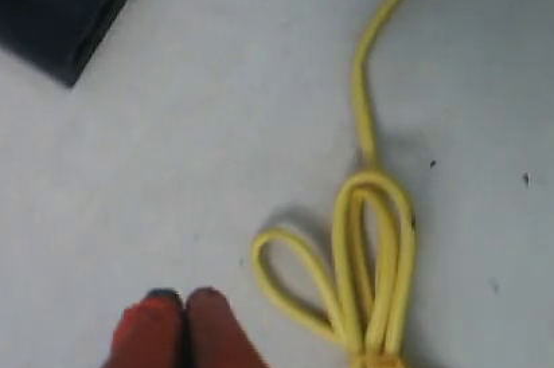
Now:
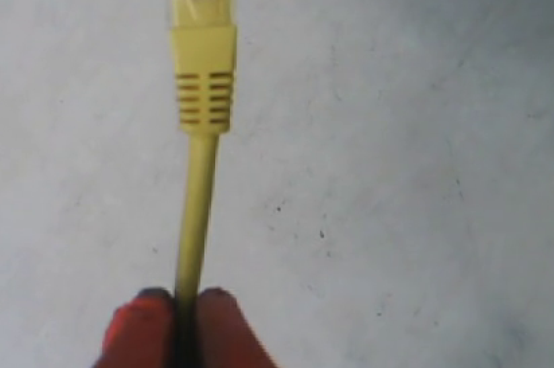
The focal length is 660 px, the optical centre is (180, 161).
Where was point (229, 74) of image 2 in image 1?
moved
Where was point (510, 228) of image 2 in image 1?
hidden
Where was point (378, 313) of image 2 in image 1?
out of view
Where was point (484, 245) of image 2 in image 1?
out of view
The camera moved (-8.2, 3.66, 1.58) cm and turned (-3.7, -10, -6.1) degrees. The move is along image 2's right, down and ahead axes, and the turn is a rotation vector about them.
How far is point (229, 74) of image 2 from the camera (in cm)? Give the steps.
Same point in image 1: it moved, so can't triangulate
Depth ≈ 10.4 cm
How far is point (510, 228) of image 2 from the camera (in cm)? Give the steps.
Same point in image 1: hidden, so can't triangulate
Depth ≈ 22.2 cm
